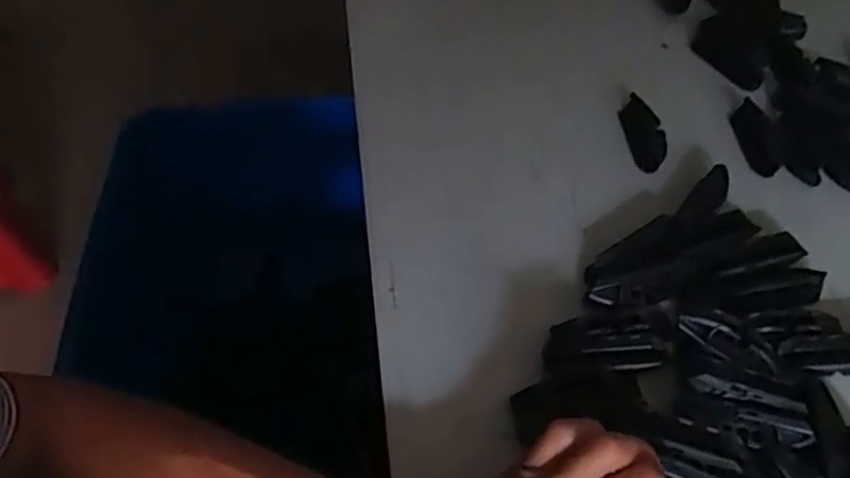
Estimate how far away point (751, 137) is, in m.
0.513
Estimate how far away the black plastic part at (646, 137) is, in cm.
51.9
